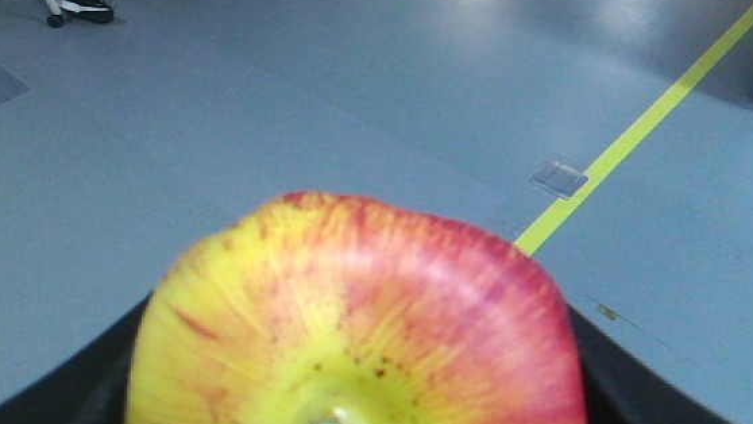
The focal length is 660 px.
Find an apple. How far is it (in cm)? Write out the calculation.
Position in the image: (351, 357)
Opposite edges: (134, 355), (578, 355)
Size in pixels = 578 - 134 = 444 px
Real size ≈ 5.9 cm
Depth = focal length · real size / size in pixels = 660 · 5.9 / 444 = 8.8 cm
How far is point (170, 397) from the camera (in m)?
0.083
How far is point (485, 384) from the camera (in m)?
0.085
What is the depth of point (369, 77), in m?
2.247
